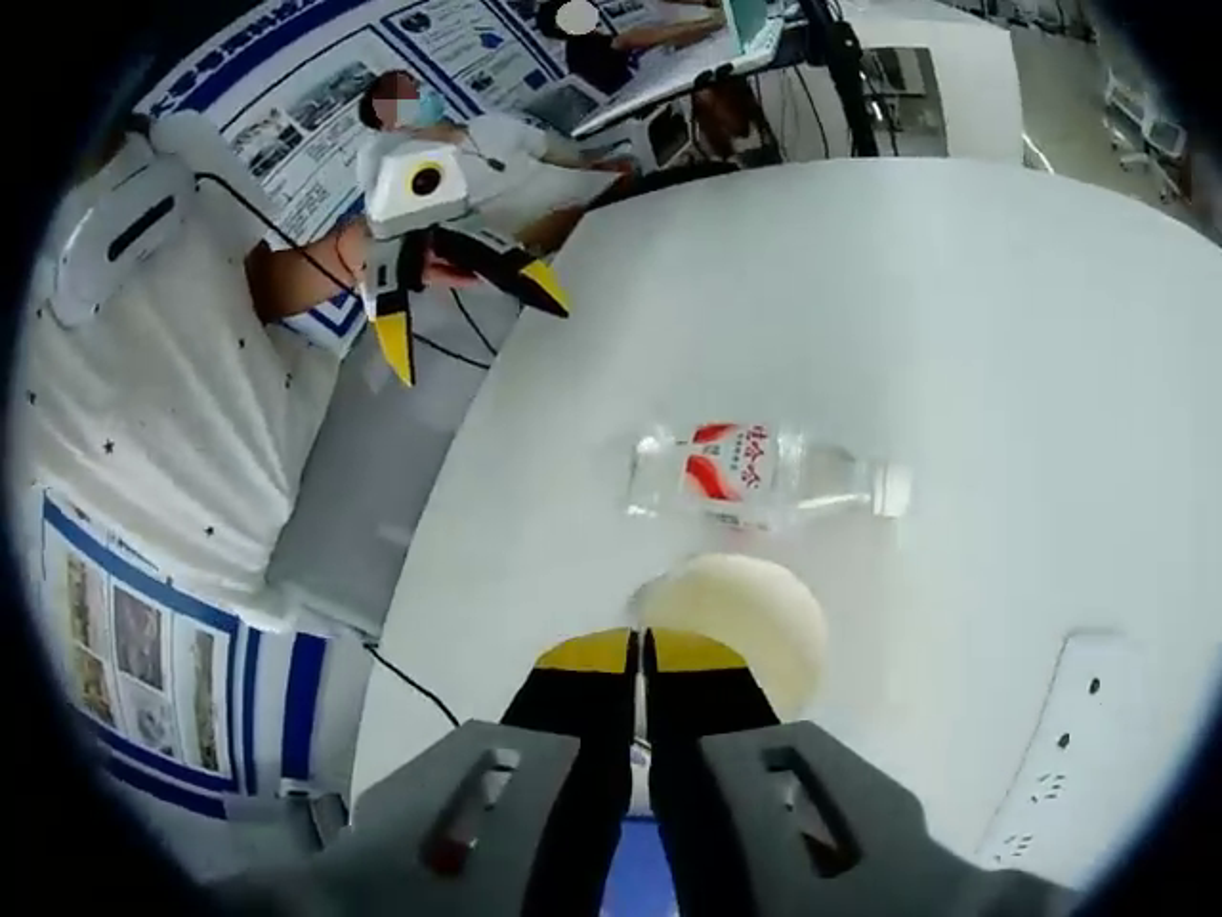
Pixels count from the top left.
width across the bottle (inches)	2.0
